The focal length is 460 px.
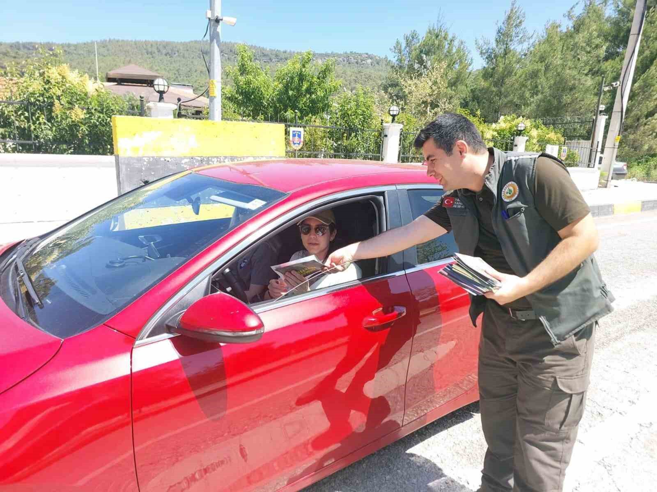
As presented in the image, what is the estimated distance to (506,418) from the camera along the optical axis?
6.65 ft

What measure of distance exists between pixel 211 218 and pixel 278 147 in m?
6.89

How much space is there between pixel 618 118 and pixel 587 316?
1754 centimetres

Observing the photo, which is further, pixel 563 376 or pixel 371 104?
pixel 371 104

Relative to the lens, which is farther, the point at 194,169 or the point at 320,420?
the point at 194,169

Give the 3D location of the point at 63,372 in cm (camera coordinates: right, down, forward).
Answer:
(-76, 36, 131)

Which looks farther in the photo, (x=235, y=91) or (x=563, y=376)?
(x=235, y=91)

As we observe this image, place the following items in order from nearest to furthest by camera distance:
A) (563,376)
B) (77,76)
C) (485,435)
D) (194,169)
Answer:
(563,376), (485,435), (194,169), (77,76)

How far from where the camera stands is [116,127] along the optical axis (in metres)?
6.84

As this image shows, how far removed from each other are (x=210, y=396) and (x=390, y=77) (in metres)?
42.1

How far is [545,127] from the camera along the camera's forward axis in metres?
20.6

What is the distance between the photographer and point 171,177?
8.41 feet

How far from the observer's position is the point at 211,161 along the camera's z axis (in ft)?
25.6

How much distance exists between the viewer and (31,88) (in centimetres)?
969

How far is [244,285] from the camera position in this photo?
2.31 meters

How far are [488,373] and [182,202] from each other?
164cm

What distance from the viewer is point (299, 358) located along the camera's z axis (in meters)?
1.70

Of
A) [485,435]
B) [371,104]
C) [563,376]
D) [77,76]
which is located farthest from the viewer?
[371,104]

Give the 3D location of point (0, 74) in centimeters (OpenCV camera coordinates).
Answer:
(-716, -376, 1004)

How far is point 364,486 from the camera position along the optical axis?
223cm

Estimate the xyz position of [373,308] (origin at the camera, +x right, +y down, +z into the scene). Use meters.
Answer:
(0.19, 0.27, 1.96)

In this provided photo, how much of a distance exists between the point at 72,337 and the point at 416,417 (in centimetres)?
161

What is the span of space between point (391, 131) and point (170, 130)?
5887 mm
